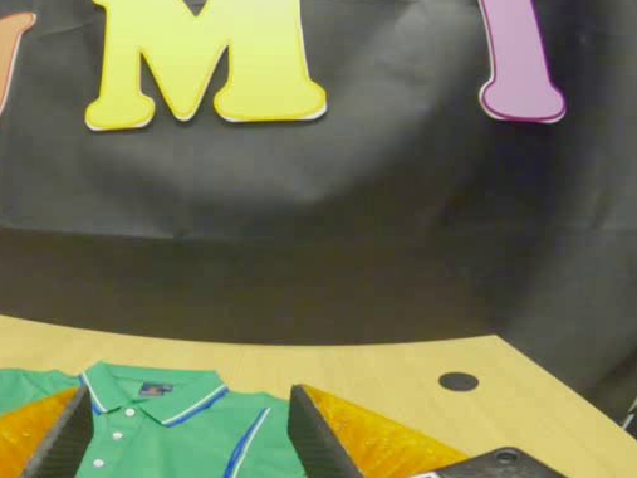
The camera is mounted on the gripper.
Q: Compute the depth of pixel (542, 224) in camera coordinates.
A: Approximately 54.6 cm.
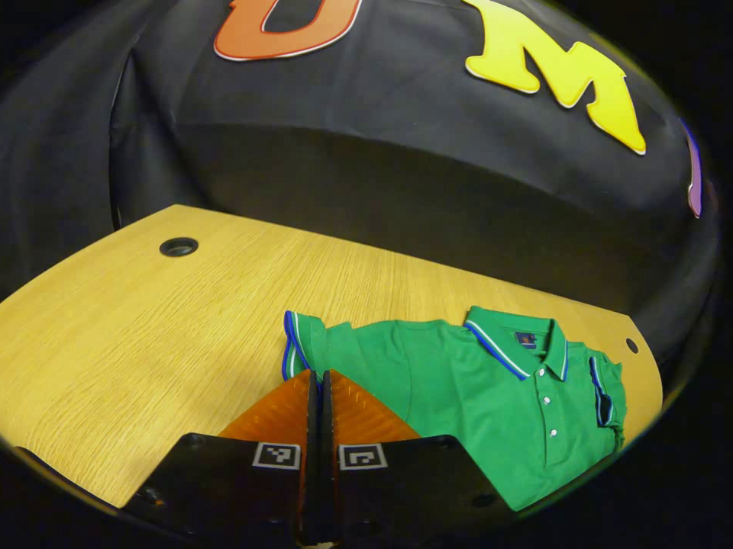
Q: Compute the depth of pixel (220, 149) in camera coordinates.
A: Approximately 27.9 cm.
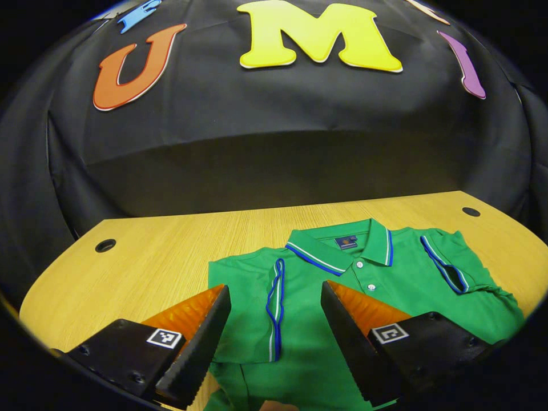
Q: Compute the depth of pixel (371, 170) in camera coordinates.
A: Approximately 34.3 cm.
